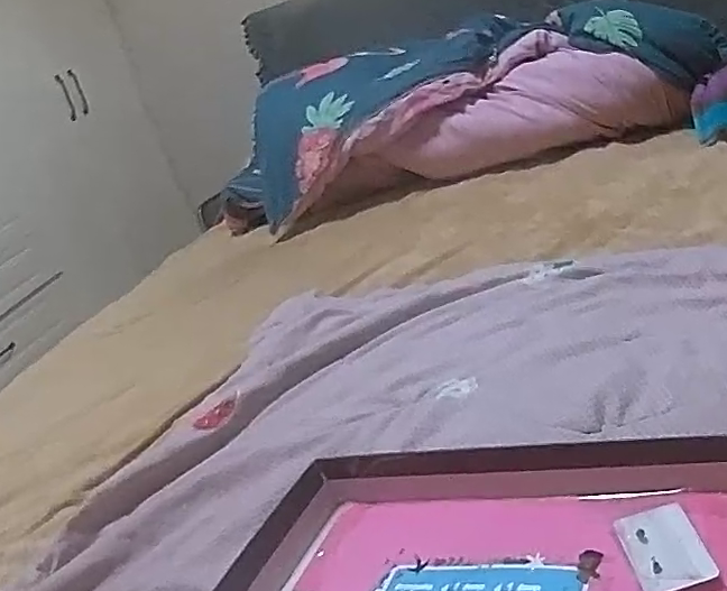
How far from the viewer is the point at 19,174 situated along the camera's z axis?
94.82 inches

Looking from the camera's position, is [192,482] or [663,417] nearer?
[663,417]

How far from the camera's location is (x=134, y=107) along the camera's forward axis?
9.575 feet

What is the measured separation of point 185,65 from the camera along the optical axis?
9.167ft

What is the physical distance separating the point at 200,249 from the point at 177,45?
4.758 feet

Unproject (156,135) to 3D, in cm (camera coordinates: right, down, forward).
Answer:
(-94.6, -75.9, 300.6)

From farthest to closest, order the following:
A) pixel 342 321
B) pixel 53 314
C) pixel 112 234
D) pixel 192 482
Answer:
pixel 112 234
pixel 53 314
pixel 342 321
pixel 192 482

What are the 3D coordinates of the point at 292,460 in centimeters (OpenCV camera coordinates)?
(-5.9, 13.0, 54.2)

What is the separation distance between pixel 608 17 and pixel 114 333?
113.7 cm

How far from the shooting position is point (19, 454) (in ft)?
3.036

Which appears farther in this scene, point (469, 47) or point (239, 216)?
point (239, 216)

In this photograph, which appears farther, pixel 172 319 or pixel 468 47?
pixel 468 47

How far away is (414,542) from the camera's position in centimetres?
40.8

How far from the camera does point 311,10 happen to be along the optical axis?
7.497 feet

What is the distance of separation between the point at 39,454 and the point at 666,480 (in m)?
0.833

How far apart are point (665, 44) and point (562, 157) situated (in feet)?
1.016

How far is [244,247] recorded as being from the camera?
160.8 cm

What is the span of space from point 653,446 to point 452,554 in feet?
0.443

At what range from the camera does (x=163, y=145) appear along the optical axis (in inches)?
119.25

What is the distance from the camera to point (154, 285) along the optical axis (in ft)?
5.255

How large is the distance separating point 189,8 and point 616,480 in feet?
9.151

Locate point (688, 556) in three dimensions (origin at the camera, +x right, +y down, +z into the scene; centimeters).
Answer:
(16.1, 12.6, 29.8)

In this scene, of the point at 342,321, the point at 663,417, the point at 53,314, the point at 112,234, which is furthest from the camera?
the point at 112,234
